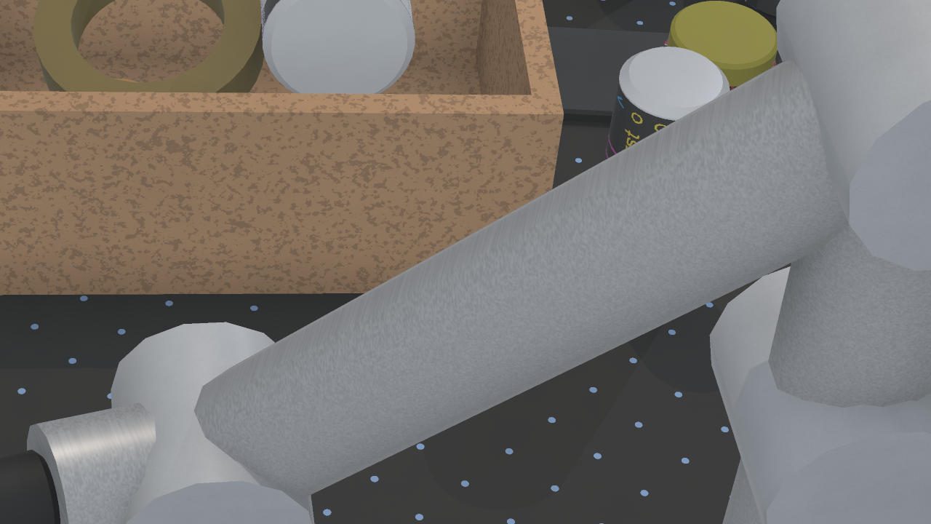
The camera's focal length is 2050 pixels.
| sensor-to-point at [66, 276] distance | 101.1 cm |
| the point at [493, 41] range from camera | 110.3 cm |
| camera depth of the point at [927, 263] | 65.1 cm |
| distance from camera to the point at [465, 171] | 98.5 cm |
